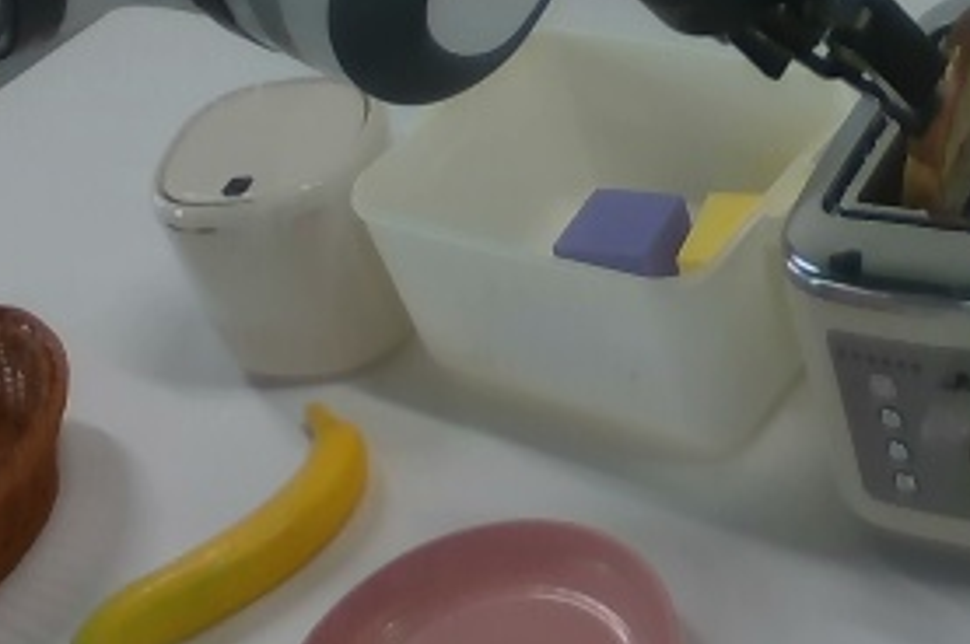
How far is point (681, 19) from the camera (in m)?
0.84
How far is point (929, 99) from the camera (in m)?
0.91
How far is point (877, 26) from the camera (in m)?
0.84
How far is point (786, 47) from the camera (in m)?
0.88
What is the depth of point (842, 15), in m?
0.85
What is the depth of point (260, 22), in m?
0.72
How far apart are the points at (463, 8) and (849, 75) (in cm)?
23.2
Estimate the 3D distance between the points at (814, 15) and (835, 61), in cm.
3.2
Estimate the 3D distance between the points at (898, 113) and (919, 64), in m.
0.04
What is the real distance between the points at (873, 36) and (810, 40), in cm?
3.9
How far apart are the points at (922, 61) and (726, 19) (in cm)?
9.0
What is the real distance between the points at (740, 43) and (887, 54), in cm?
11.7
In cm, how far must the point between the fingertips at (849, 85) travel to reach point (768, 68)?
4.1
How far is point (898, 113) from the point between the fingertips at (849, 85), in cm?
5.1
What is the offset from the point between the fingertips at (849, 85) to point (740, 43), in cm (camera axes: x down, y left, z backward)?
-1.9, 4.9, 0.1
